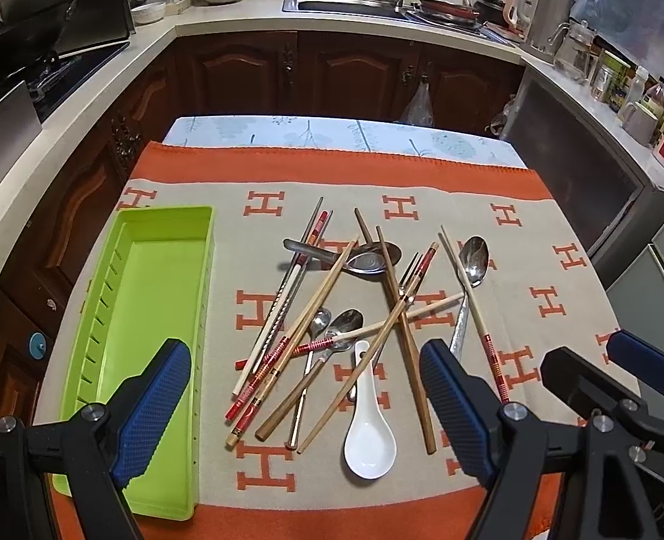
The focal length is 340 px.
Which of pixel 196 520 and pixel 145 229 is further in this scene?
pixel 145 229

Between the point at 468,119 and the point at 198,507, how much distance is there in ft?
4.027

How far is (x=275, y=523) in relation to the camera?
0.210 meters

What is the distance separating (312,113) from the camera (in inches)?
38.31

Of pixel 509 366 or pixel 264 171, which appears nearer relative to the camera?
pixel 509 366

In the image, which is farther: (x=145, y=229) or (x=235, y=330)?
(x=145, y=229)

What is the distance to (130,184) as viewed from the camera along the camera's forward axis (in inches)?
15.62

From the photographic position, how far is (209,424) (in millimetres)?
253

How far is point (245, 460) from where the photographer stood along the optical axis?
239 mm

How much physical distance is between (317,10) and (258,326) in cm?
100.5

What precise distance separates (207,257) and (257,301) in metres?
0.066

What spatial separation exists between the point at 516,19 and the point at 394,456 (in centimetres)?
146.8

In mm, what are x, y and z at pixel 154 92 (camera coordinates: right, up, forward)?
(-432, 434, 671)

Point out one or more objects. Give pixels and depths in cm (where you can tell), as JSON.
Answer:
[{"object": "wok", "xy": [12, 48]}, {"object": "small table", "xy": [316, 131], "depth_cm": 53.8}, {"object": "white ceramic spoon", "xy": [368, 429], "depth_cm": 26.2}, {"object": "sink", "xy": [343, 4], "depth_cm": 95.2}, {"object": "green utensil tray", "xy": [150, 297], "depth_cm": 31.4}, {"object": "cloth", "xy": [537, 241], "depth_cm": 43.4}]

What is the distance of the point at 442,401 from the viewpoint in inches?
3.95

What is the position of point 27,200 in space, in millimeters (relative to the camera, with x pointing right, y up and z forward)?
(-359, 76, 277)

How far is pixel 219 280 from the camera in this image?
0.340m

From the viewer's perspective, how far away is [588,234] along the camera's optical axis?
705 mm
